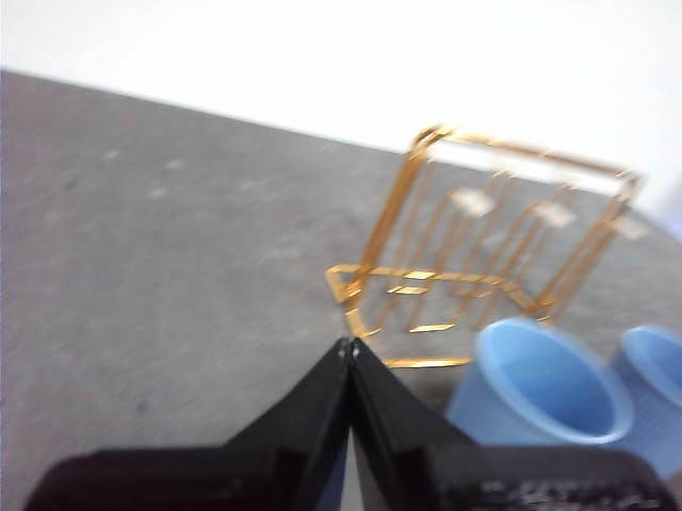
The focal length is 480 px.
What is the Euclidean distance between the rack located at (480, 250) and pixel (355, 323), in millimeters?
276 mm
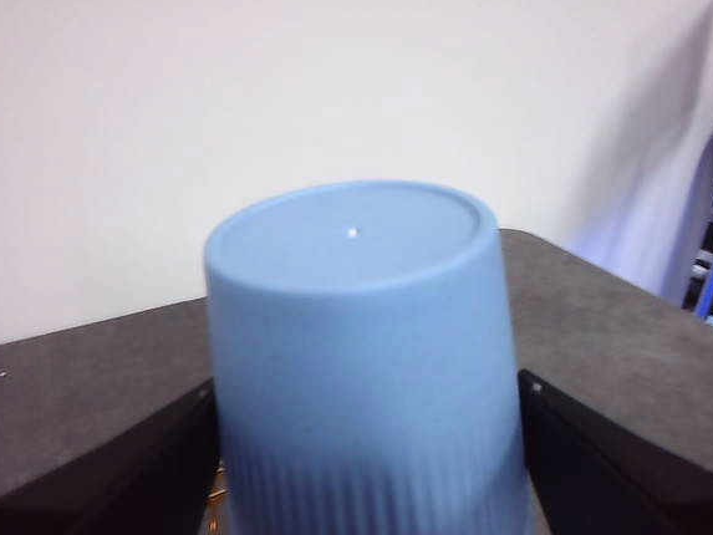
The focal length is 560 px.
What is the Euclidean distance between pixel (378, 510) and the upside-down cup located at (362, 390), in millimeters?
21 mm
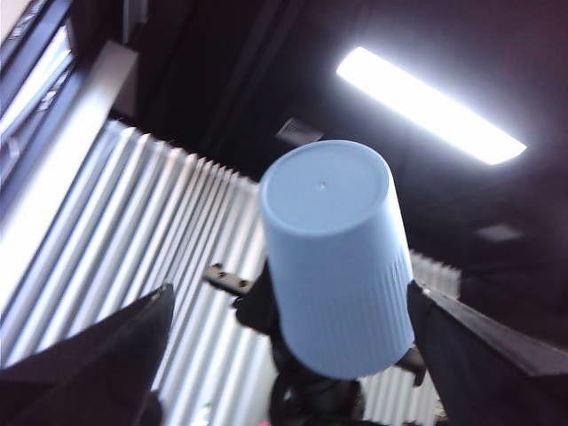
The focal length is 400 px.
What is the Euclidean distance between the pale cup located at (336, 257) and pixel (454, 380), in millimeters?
61 mm
